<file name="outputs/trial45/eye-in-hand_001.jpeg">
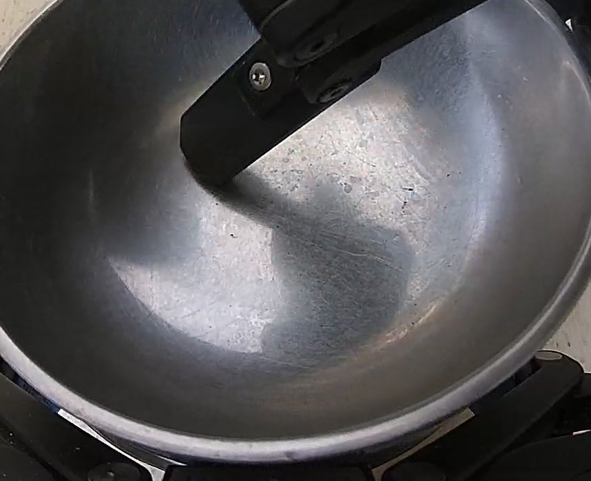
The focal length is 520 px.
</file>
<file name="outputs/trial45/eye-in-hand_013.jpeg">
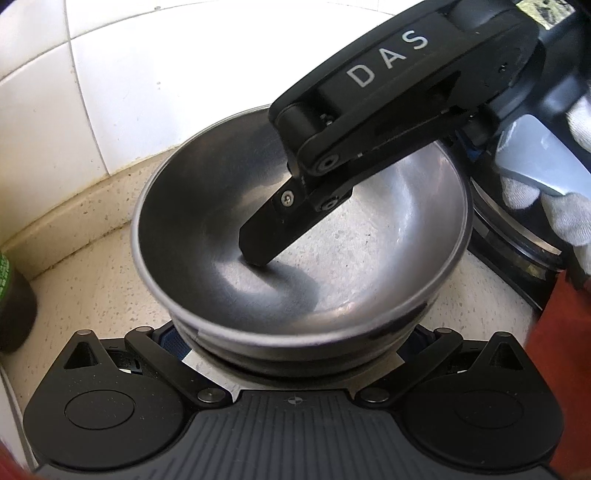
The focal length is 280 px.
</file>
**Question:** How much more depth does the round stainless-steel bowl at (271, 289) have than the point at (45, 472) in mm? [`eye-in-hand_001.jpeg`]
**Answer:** Roughly 56 millimetres.

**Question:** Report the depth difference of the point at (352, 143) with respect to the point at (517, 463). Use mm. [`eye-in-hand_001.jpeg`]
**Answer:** About 65 millimetres further away.

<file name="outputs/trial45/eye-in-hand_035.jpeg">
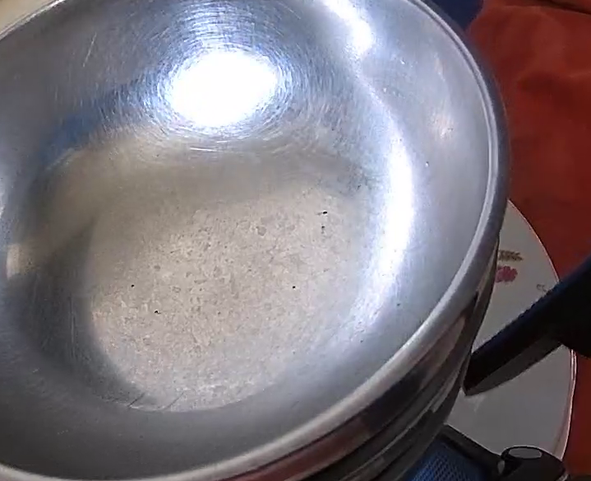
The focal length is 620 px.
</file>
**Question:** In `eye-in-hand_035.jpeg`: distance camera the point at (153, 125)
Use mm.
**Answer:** Close to 136 millimetres.

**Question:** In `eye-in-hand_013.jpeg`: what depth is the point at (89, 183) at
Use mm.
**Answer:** Somewhere near 182 millimetres.

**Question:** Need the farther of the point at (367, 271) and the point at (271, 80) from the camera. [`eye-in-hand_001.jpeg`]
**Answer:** The point at (367, 271) is more distant.

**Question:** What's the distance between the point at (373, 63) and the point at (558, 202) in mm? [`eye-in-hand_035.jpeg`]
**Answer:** My estimate is 127 millimetres.

